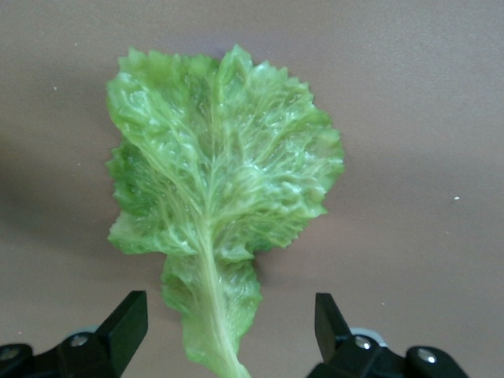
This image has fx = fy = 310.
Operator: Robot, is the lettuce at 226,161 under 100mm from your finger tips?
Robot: yes
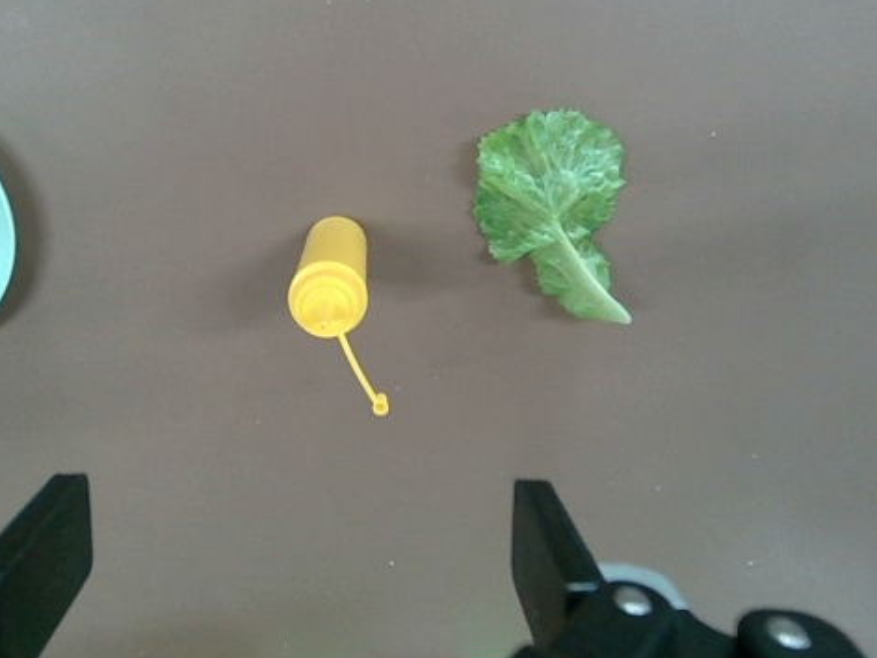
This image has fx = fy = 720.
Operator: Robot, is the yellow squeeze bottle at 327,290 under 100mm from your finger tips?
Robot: no
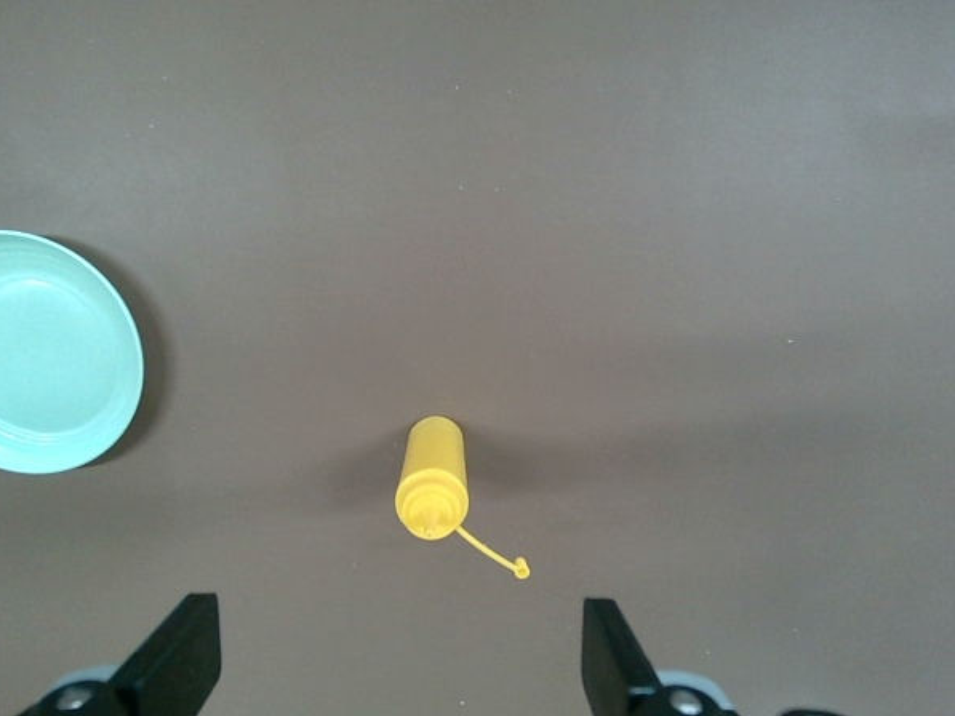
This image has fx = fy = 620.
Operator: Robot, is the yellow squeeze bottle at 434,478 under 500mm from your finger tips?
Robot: yes
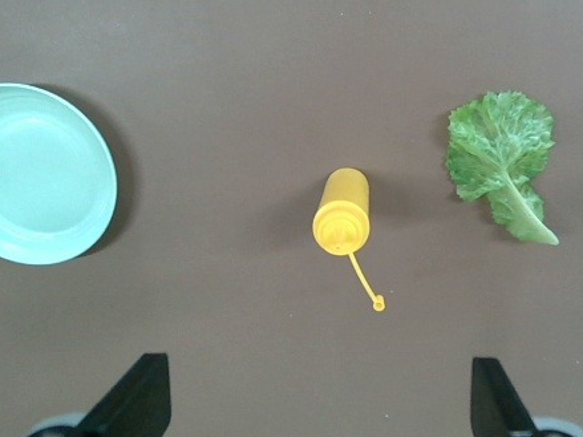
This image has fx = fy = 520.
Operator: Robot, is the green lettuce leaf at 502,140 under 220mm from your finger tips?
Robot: no
